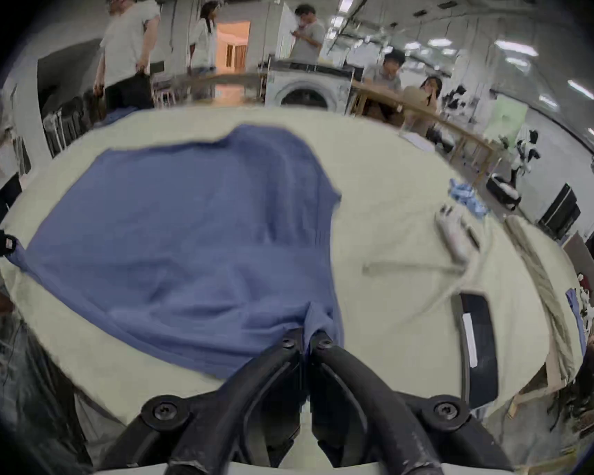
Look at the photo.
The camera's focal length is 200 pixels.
(1) Check the photo: how much farther is the spot at (460, 169) than the spot at (462, 336)? Answer in a sentence.
Solution: The distance from the camera to the spot at (460, 169) exceeds that to the spot at (462, 336) by 96.7 in.
(2) Estimate the depth separation of the spot at (382, 229) relative to the spot at (260, 247). Answer in a sentence.
Solution: The depth gap between the spot at (260, 247) and the farther spot at (382, 229) is 2.3 in.
(3) Give me the range from the camera to the spot at (205, 117). Answer in a sentence.
Solution: Relative to the camera, the spot at (205, 117) sits at a depth of 24.5 in.
(4) The spot at (426, 328) is how far from the camera? Answer in a sentence.
Solution: Measured from the camera, the spot at (426, 328) is 7.0 in away.
(5) Measure the spot at (462, 336) to the spot at (156, 347), straight line. Answer in a sentence.
Solution: The distance from the spot at (462, 336) to the spot at (156, 347) is 13.1 in.
(6) What's the distance to the spot at (156, 347) from the camera position? Answer in a sentence.
Solution: From the viewpoint of this photo, the spot at (156, 347) is 4.9 in away.
